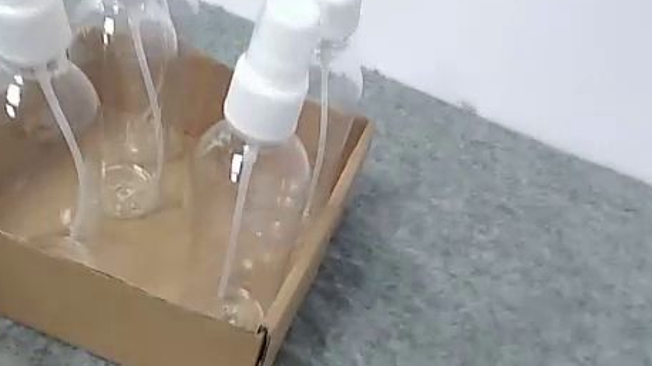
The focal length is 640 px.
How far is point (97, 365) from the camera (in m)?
0.24
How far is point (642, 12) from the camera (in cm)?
37.3
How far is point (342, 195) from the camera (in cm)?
25.2
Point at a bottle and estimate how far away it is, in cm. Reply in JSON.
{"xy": [251, 168], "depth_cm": 20.0}
